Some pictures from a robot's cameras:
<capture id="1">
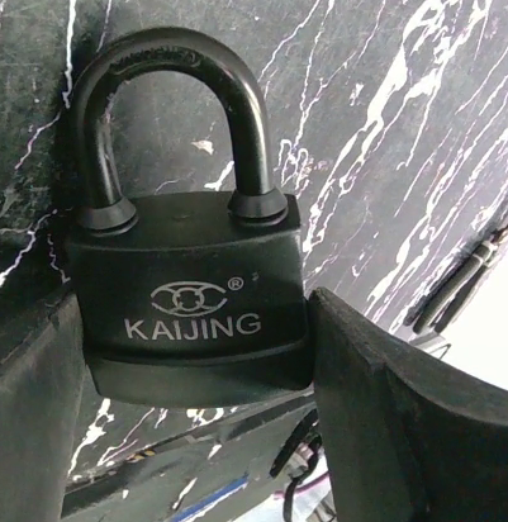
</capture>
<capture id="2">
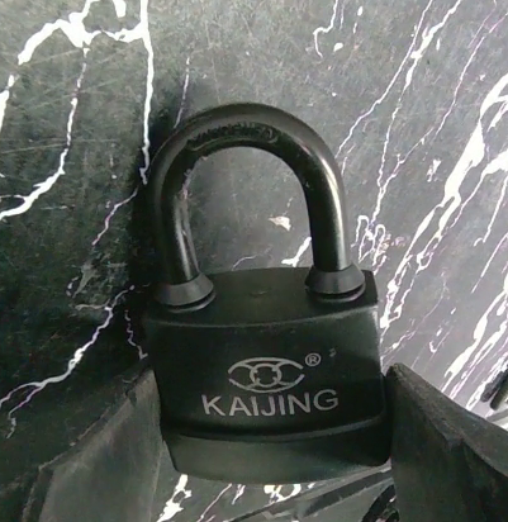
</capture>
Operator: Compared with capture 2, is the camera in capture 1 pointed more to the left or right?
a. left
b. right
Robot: b.
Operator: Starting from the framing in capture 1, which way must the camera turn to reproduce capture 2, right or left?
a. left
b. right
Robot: a.
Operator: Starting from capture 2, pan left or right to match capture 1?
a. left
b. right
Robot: b.
